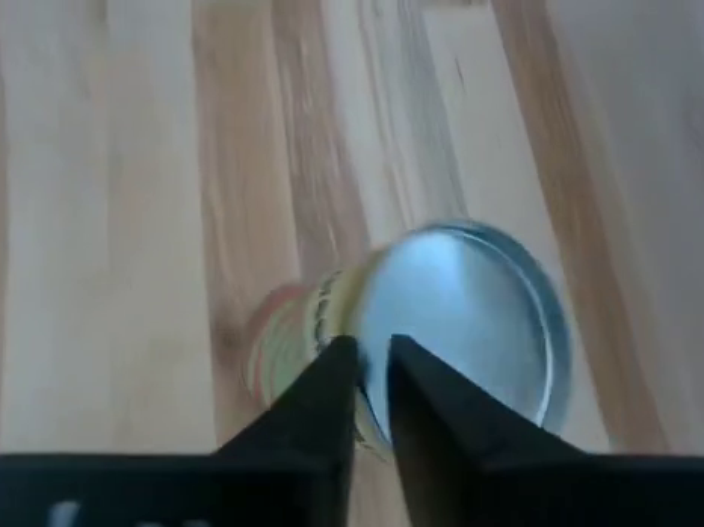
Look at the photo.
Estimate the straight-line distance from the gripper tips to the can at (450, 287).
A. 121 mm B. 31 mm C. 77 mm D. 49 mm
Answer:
B
